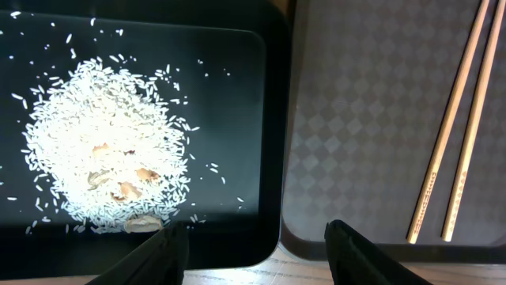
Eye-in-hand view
Compared with the fingertips, the black tray at (x=229, y=32) sits off to the side by 1.9 cm to the left.
In the pointing direction, the distance still to close between the jaws and the black tray at (x=229, y=32) is 14.3 cm.
